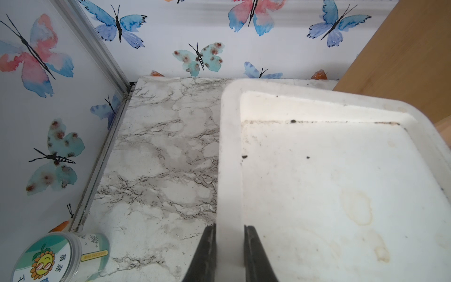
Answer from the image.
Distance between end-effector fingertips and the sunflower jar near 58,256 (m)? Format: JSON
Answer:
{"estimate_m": 0.306}
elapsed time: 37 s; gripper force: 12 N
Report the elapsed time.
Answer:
The elapsed time is 37 s.
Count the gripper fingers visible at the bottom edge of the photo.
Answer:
There are two gripper fingers visible at the bottom edge.
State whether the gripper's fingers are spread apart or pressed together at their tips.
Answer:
The gripper's fingers are spread apart at their tips.
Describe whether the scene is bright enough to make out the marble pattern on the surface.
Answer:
Yes, the scene is bright enough that the grey veins of the marble pattern can be made out.
